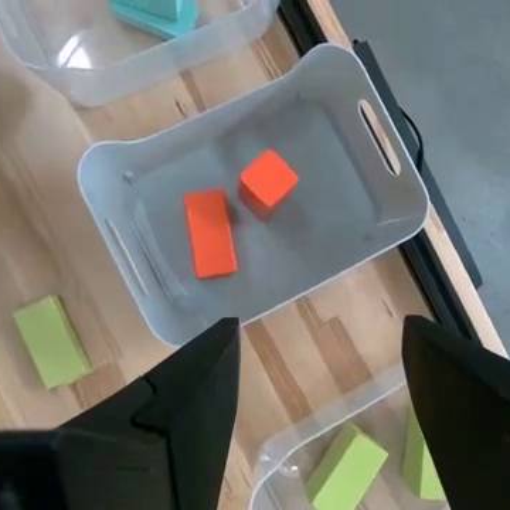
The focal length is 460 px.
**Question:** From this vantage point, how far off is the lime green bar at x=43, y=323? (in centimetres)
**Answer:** about 33.4 centimetres

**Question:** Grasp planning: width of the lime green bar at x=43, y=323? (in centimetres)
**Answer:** about 3.5 centimetres

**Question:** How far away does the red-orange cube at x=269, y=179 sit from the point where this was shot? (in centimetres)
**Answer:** about 31.1 centimetres

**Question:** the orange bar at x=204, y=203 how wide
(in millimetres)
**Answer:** about 29 millimetres

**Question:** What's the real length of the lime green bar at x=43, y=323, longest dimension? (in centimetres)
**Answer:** about 6.2 centimetres

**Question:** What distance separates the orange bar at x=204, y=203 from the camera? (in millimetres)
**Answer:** about 337 millimetres

